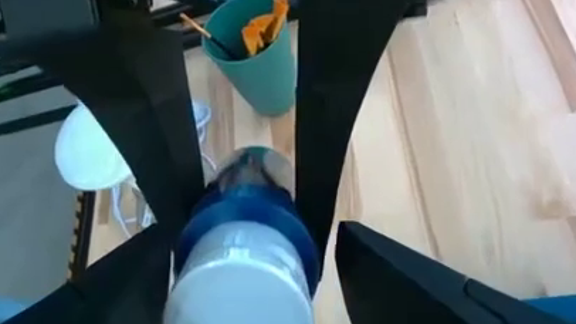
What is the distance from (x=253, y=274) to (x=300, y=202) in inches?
1.49

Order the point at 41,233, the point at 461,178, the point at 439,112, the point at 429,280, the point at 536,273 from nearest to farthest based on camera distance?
the point at 429,280
the point at 536,273
the point at 461,178
the point at 439,112
the point at 41,233

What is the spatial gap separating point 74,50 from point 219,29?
0.40 metres

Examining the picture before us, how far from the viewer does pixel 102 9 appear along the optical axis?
0.09m

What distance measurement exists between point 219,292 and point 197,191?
5.1 cm

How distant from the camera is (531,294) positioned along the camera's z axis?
404mm

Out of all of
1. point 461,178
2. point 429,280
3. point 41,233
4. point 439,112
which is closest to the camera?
point 429,280

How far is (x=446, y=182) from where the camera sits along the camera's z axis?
46.1 centimetres

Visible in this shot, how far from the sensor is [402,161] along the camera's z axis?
18.96 inches

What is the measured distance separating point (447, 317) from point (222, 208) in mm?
52

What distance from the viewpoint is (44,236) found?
1543 mm

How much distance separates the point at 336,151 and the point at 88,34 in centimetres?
6.0

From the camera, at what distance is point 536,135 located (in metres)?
0.46

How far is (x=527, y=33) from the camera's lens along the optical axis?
1.682 ft

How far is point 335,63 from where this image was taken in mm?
101

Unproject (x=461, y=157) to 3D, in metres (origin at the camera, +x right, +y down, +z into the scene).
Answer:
(0.164, -0.005, 0.470)

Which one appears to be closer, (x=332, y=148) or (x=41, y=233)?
(x=332, y=148)

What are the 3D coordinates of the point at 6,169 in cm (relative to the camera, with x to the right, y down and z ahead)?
(-115.8, 3.1, 175.3)

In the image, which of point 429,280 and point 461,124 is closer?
point 429,280

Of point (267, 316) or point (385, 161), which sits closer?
point (267, 316)

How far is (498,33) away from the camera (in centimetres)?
52.1

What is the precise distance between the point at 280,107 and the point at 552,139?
26.0 cm

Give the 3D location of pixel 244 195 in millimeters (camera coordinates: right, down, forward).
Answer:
(-10, 8, 105)
